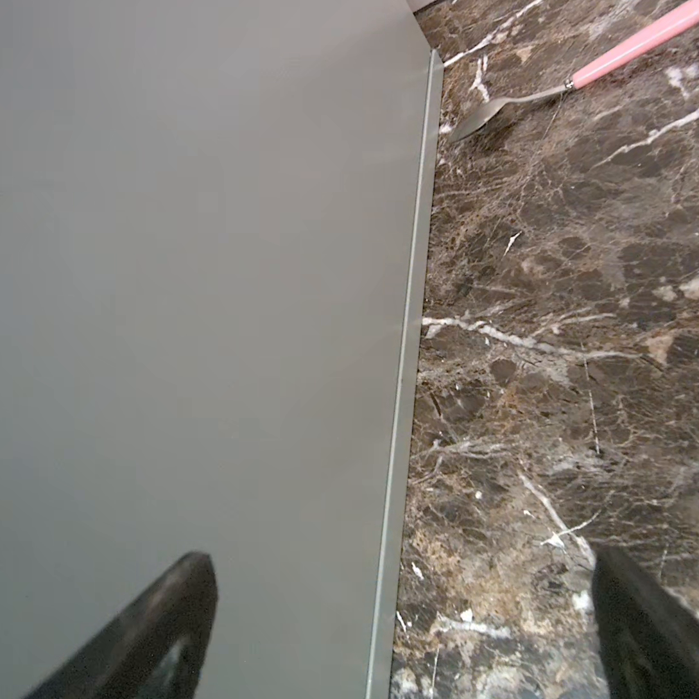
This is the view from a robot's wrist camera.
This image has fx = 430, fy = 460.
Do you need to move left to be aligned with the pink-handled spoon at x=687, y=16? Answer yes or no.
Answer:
no
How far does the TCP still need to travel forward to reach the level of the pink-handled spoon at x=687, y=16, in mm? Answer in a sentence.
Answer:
The approach-axis offset between the TCP and the pink-handled spoon at x=687, y=16 is 251 mm.
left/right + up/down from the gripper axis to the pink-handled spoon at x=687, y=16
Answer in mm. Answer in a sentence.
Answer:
The alignment correction needed for the pink-handled spoon at x=687, y=16 in the gripper frame is 177 mm right and 128 mm up.
